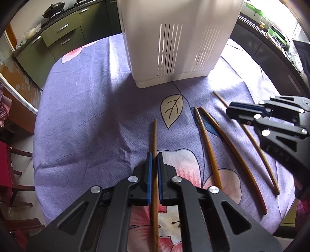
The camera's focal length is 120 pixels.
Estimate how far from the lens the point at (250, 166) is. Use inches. 4.9 in
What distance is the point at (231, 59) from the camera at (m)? 0.214 m
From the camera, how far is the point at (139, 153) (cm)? 13.2 cm
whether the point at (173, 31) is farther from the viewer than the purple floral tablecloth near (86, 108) no
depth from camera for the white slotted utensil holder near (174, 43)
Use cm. 10.4 cm
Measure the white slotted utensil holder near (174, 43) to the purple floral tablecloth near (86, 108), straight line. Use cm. 14.4 cm
